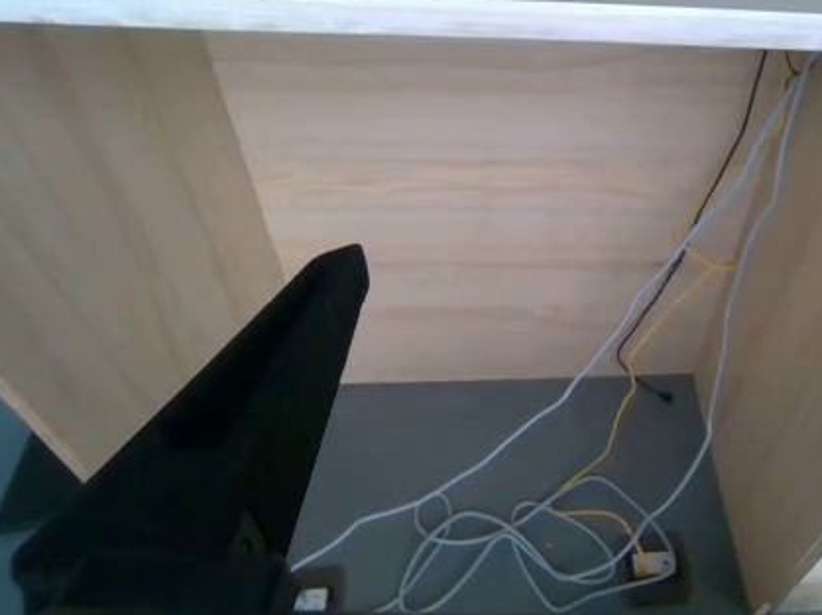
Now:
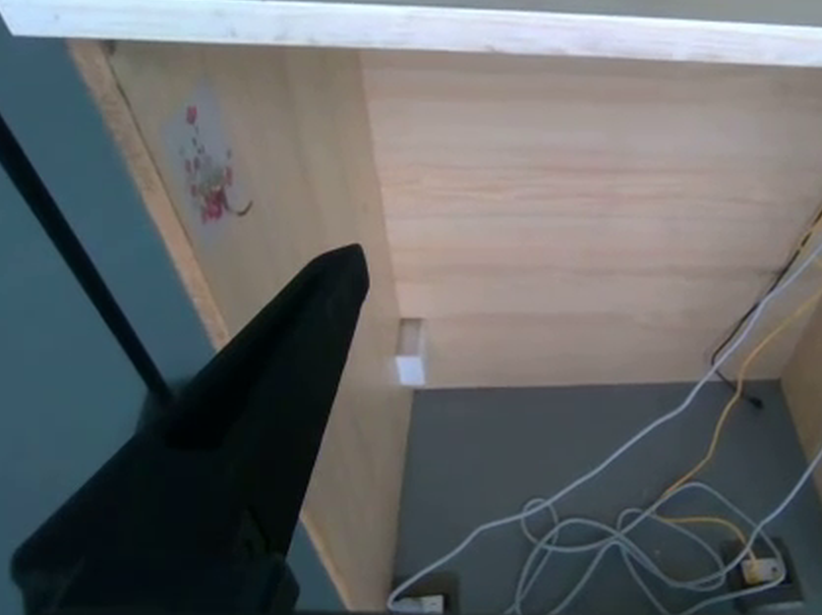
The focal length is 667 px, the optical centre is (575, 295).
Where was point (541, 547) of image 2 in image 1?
[431, 540]
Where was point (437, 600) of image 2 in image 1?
[321, 593]
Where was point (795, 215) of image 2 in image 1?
[677, 207]
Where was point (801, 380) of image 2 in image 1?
[705, 373]
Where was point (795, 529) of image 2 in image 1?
[691, 523]
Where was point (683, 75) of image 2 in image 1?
[536, 66]
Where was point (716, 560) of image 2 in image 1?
[607, 553]
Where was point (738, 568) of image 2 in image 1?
[627, 561]
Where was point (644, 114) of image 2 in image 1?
[503, 106]
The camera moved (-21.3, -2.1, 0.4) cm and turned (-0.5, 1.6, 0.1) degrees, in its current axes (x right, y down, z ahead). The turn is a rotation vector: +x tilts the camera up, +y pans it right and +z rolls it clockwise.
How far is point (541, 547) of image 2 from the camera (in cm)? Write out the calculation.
In image 1: (431, 540)
Lens distortion: small
Corrected for the turn = (431, 540) rotated by (0.5, -1.6, -0.1) degrees = (412, 535)
Shift in x = 412 - 541 = -129 px
Pixels from centre = 412 - 575 = -163 px
Depth = (focal length * move right - pixels from centre * move ahead) / shift = (667 * (-21.3) - (-163) * 0.4) / (-129) = (-14207.1 - (-65.2)) / (-129) = -14141.9 / (-129) = 109.6 cm
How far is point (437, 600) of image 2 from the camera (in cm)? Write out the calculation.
In image 1: (321, 593)
Lens distortion: small
Corrected for the turn = (321, 593) rotated by (0.5, -1.6, -0.1) degrees = (301, 590)
Shift in x = 301 - 437 = -136 px
Pixels from centre = 301 - 575 = -274 px
Depth = (focal length * move right - pixels from centre * move ahead) / shift = (667 * (-21.3) - (-274) * 0.4) / (-136) = (-14207.1 - (-109.6)) / (-136) = -14097.5 / (-136) = 103.7 cm
